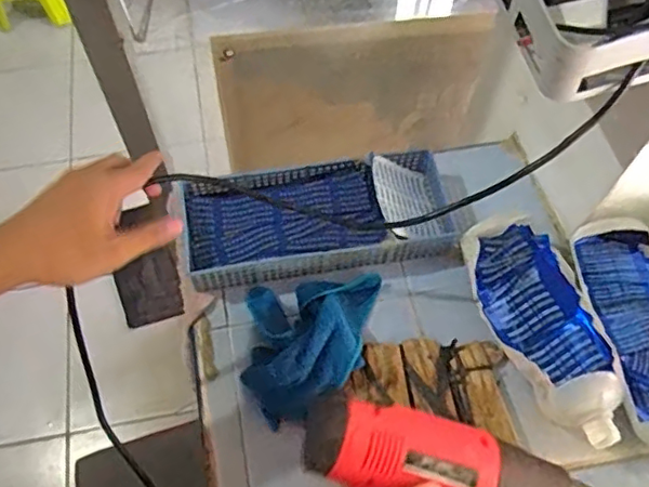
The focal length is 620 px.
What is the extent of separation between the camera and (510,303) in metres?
0.65

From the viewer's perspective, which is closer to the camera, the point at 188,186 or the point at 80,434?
the point at 188,186

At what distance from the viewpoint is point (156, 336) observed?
155.6cm

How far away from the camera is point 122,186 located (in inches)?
18.85

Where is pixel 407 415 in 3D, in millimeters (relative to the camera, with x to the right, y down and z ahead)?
(65, 136, 498)

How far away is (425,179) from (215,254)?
0.27 meters

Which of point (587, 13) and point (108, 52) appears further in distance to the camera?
point (108, 52)

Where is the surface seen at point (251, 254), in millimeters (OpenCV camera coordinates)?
(-80, 12, 670)

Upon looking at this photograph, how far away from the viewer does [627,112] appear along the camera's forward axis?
1.875ft

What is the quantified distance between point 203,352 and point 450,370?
0.25m

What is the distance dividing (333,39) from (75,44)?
1.37m

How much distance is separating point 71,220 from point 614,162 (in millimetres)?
490

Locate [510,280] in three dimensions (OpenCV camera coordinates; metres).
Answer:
(0.196, 0.039, 0.661)

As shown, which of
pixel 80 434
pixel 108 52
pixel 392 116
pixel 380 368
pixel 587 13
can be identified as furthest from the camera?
pixel 80 434

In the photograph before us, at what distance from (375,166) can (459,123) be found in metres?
0.34

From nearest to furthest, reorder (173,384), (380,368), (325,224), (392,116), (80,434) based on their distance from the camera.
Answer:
1. (380,368)
2. (325,224)
3. (392,116)
4. (80,434)
5. (173,384)

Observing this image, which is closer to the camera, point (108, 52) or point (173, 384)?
point (108, 52)

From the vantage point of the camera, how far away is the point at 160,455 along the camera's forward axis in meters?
1.40

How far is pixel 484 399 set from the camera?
608 millimetres

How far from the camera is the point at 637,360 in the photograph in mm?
613

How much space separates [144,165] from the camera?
19.62 inches

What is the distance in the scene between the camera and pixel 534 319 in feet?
2.11

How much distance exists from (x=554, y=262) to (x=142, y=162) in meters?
0.43
